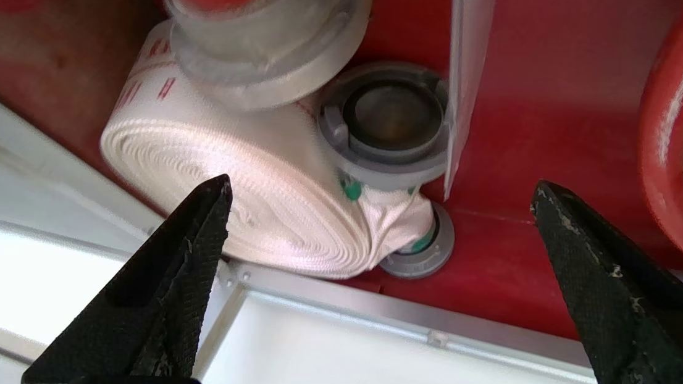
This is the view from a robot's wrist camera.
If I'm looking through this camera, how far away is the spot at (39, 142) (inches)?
Around 10.4 in.

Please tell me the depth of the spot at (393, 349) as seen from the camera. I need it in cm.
43.0 cm.

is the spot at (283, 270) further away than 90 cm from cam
no

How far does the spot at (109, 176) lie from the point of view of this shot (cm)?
32.7 cm, roughly.

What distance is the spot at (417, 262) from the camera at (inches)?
I'd say 19.0 in.

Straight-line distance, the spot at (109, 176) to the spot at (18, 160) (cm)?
That's roughly 7.2 cm.

